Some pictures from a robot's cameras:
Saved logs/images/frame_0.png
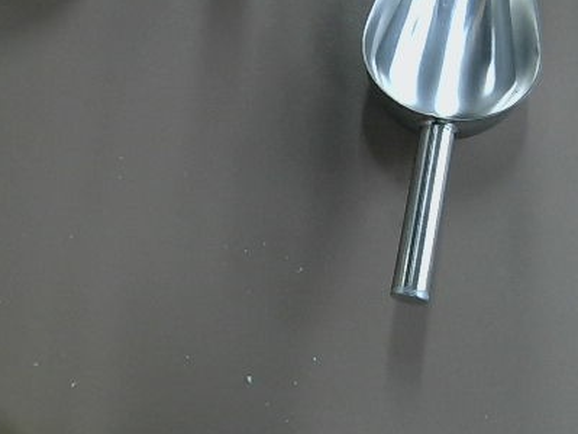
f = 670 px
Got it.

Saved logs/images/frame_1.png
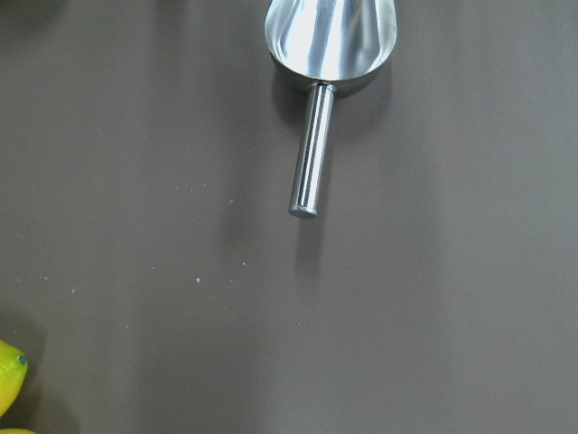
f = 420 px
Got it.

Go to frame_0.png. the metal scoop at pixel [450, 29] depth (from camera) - 15 inches.
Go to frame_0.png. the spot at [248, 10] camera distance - 16 inches.
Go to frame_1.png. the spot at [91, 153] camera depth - 13 inches.
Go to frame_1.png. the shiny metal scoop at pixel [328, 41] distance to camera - 12 inches.
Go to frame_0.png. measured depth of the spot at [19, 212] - 16 inches.
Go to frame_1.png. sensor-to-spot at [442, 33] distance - 13 inches.
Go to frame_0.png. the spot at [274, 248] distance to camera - 15 inches.
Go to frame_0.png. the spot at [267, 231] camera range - 15 inches.
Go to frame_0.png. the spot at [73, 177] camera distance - 16 inches.
